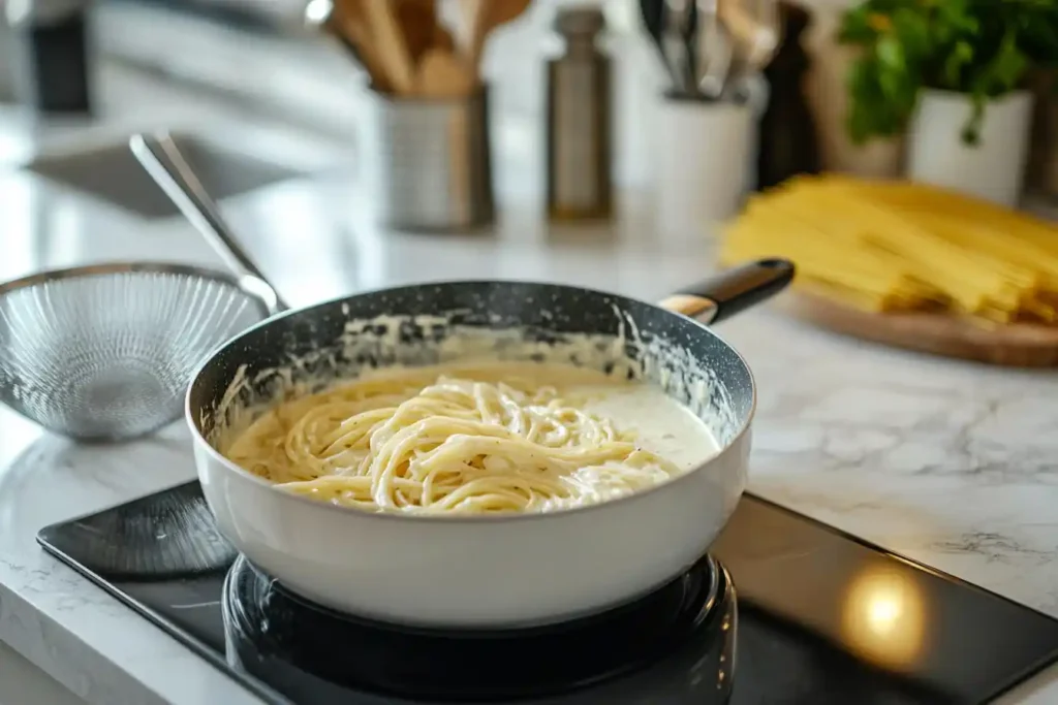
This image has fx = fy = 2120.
[INFO] farther from camera (the white plant pot @ (971, 160) vs the point at (62, 570)): white plant pot @ (971, 160)
[INFO] lens-to-utensil holder @ (702, 164) distance (centimetres): 196
[INFO] the metal utensil canister @ (430, 161) z-depth (centimetres): 197
[INFO] distance camera to the point at (585, 586) (centimetres): 128
[INFO] 3D distance between the point at (964, 417) and the white plant pot @ (971, 160) (centimetres): 38
[INFO] the point at (964, 417) camera depth (centimetres): 162
